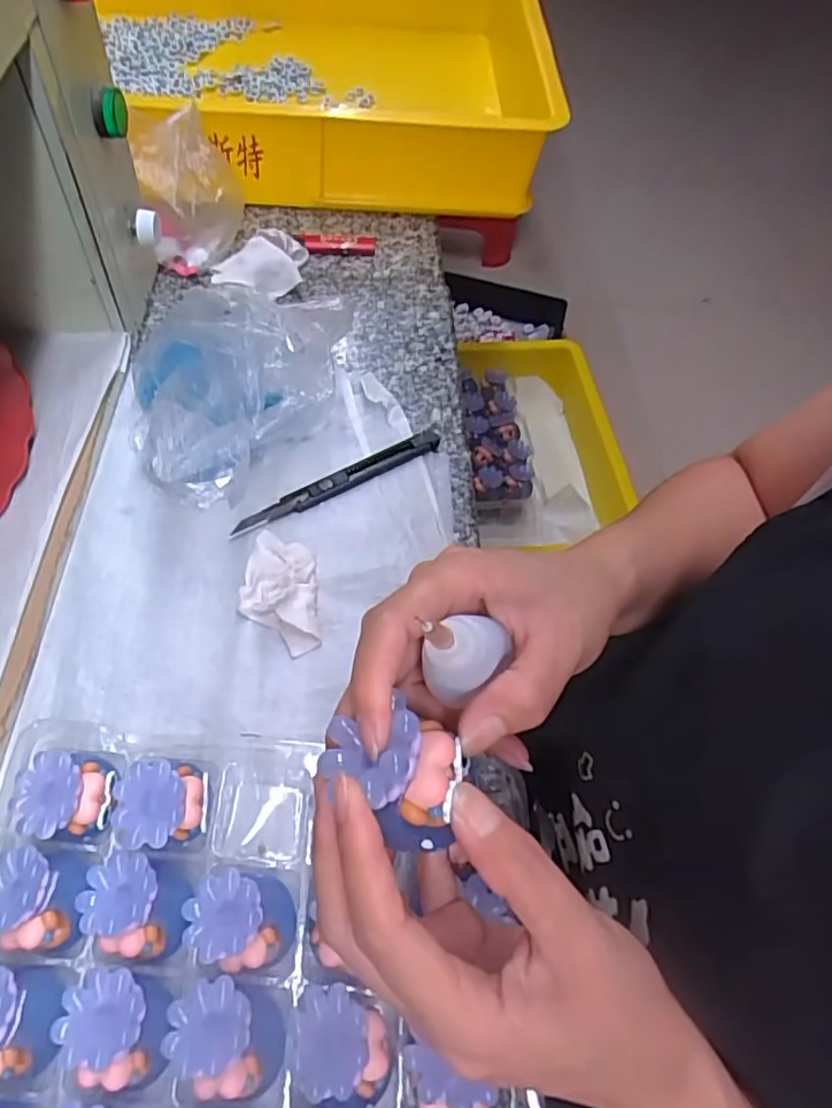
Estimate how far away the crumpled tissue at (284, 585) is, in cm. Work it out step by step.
Opposite edges: (288, 542), (294, 658)
Actual span parallel to the image plane ≈ 7.1 cm
Span in the image = sqrt((294 - 288)^2 + (658 - 542)^2) = 116 px
Focal length ≈ 640 px
Distance = focal length * actual span / span in the image = 640 * 7.1 / 116 = 39.2 cm
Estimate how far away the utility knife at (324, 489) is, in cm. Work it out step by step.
Opposite edges: (231, 532), (440, 435)
Actual span parallel to the image plane ≈ 15.9 cm
Span in the image = sqrt((440 - 231)^2 + (532 - 435)^2) = 230 px
Distance = focal length * actual span / span in the image = 640 * 15.9 / 230 = 44.2 cm
